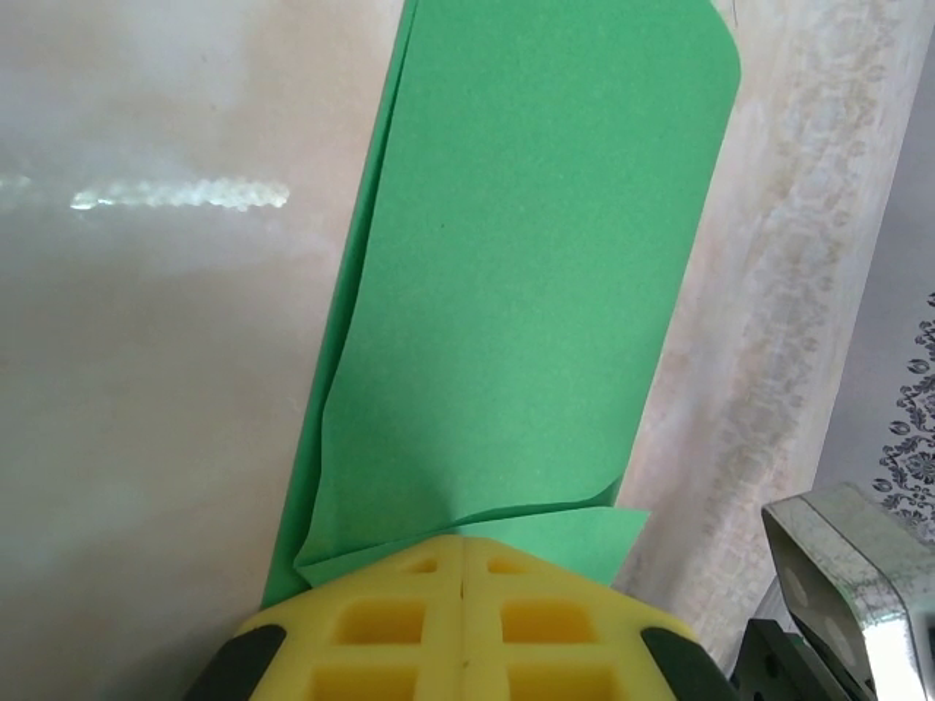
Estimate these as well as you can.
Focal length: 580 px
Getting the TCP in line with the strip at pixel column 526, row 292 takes 1.0 centimetres to the right and 4.1 centimetres up.
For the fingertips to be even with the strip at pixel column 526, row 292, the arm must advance 1.7 centimetres.
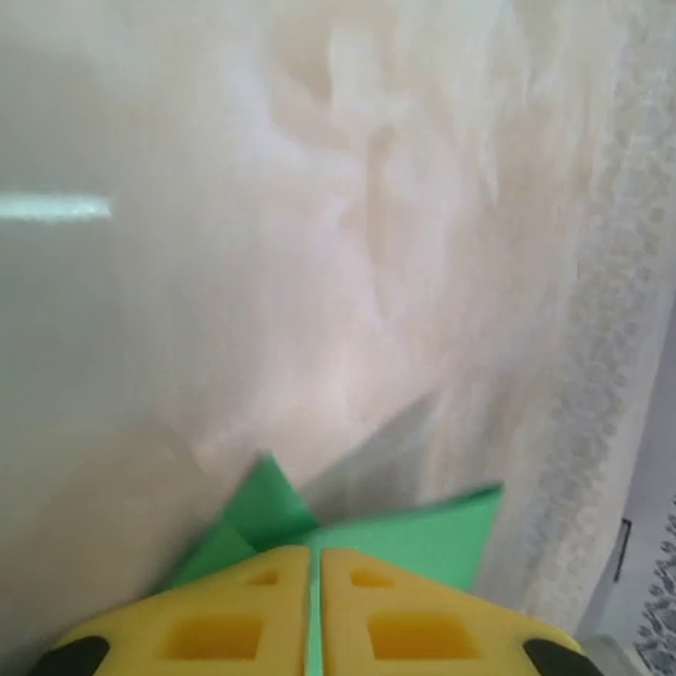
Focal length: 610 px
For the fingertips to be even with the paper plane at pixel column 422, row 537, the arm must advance 3.6 centimetres.
